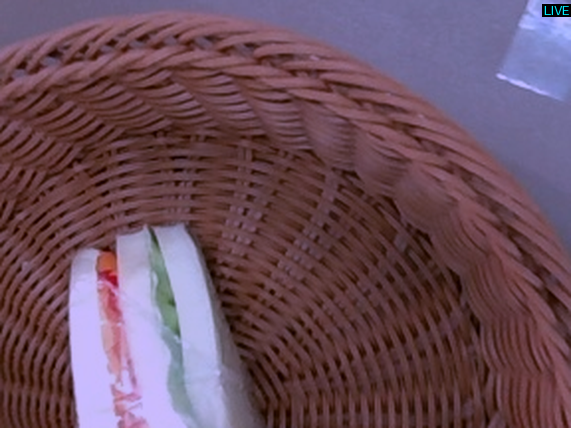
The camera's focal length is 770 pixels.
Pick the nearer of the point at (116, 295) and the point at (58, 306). point at (116, 295)
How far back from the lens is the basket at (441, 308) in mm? 282
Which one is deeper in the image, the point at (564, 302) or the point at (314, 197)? point at (314, 197)
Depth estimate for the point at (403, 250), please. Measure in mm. 282
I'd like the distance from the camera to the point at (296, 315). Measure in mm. 291
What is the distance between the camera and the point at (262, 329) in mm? 292
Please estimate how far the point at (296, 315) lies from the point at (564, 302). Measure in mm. 100
